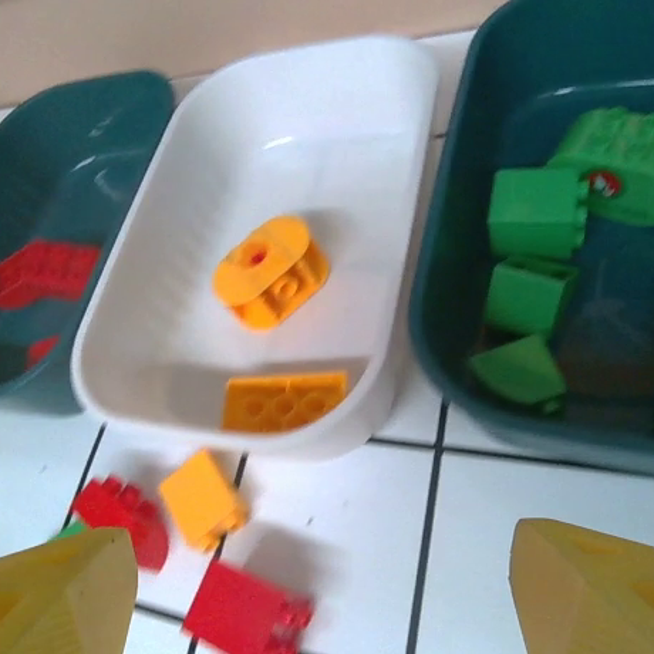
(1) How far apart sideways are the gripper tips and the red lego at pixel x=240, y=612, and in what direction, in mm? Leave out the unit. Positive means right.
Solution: -30
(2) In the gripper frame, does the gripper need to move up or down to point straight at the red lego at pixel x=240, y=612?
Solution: down
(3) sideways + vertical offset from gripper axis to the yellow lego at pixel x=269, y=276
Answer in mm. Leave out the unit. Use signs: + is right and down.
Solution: (-24, +28)
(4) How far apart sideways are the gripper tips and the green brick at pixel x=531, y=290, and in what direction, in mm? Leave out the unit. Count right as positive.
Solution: +97
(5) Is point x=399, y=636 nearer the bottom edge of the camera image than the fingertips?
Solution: yes
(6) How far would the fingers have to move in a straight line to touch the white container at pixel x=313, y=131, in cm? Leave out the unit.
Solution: 33.5
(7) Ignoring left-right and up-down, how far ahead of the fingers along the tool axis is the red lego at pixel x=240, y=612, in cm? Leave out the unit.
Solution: 8.9
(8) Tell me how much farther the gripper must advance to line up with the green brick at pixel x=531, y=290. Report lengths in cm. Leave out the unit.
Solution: 16.8
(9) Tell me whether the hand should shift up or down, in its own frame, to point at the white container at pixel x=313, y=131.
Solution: up
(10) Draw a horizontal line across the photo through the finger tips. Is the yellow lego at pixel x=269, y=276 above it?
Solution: yes
